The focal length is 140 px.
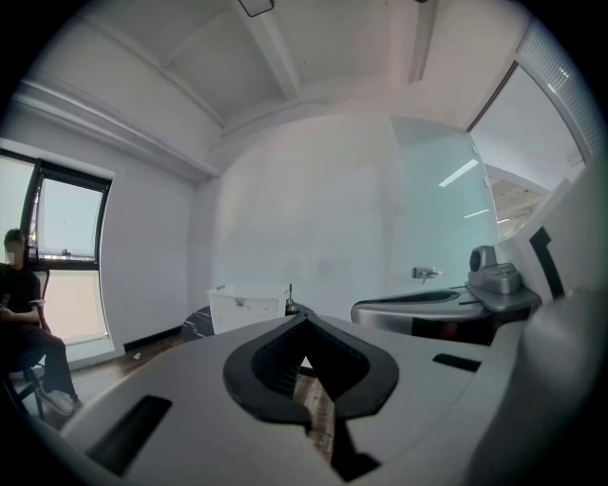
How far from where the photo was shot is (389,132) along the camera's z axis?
3.196ft

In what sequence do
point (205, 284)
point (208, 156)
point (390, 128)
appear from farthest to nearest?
point (208, 156) → point (205, 284) → point (390, 128)

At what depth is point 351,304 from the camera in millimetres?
1019

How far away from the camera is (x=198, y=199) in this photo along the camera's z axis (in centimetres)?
161.0

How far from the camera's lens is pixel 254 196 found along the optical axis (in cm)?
132.8

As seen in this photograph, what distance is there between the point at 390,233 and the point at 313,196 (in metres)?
0.67

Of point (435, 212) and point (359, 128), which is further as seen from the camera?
point (359, 128)

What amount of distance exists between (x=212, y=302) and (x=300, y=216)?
0.88 meters

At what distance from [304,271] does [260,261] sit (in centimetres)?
41.6

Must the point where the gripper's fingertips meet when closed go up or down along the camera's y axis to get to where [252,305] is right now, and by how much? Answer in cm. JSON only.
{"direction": "down", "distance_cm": 19.7}

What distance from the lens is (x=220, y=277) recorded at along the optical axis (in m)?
1.40

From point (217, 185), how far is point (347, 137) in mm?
1518

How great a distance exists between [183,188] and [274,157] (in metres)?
1.29

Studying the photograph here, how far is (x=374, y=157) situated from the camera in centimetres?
101.6

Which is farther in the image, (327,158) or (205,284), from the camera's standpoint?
(205,284)

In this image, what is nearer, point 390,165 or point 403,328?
point 403,328

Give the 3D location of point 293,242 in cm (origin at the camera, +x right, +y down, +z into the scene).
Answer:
(-9.0, -1.8, 118.2)

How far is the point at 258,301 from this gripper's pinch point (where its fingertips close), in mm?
512

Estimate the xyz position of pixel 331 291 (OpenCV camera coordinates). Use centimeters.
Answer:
(21.0, 36.6, 107.1)

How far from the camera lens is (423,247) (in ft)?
2.90

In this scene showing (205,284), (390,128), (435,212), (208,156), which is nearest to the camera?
(435,212)

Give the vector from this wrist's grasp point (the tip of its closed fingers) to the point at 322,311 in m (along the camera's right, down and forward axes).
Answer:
(0.140, 0.484, 0.970)

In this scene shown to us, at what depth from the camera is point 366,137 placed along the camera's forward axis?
1.04 metres

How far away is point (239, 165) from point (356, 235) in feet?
4.73

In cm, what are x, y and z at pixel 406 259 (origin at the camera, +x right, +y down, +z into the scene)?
(74.9, 11.0, 92.3)

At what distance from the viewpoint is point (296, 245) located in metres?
1.17

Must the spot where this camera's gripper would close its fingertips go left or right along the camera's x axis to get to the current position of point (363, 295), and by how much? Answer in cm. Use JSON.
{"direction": "right", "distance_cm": 43.7}
